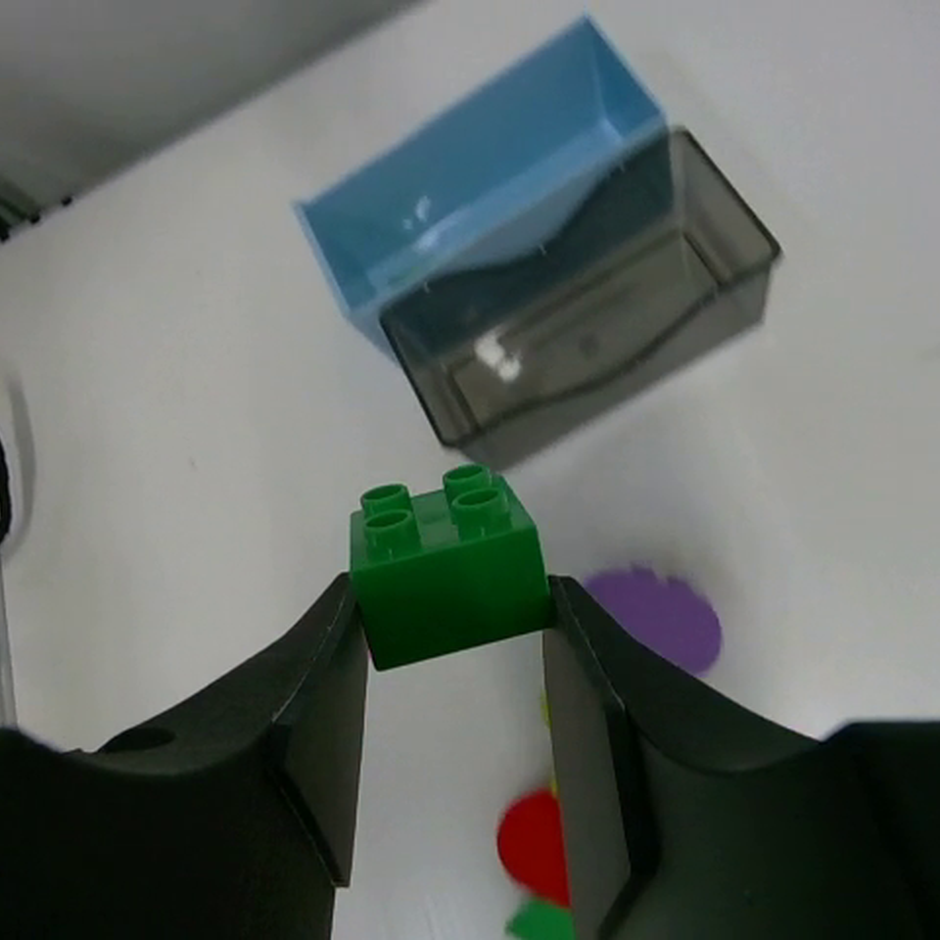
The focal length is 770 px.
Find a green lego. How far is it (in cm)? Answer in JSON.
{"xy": [447, 566], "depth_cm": 12.6}
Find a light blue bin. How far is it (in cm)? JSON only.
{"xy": [490, 177], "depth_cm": 41.5}
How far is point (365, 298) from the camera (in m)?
0.396
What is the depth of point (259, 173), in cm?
48.9
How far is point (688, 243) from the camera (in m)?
0.387
